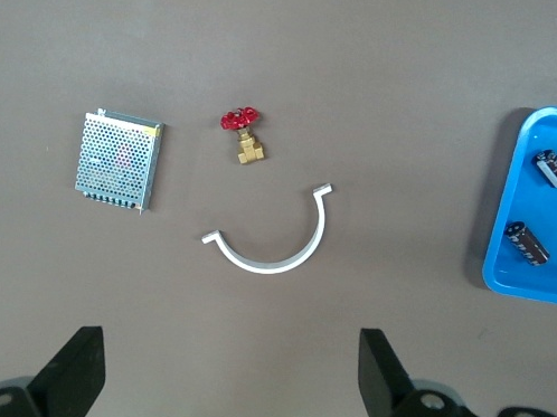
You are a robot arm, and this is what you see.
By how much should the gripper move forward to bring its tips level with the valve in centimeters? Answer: 42.0 cm.
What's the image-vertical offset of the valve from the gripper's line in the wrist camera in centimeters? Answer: Up: 11.4 cm.
